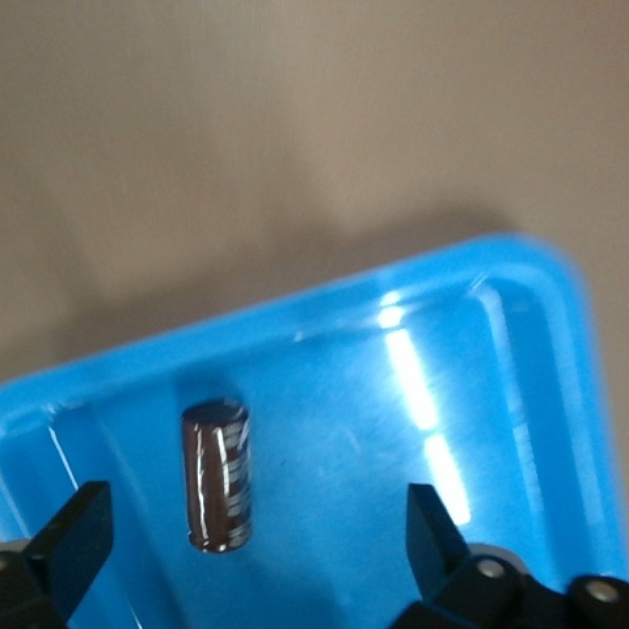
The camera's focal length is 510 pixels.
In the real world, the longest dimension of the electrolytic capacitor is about 6.8 cm.
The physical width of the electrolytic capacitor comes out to 2.8 cm.
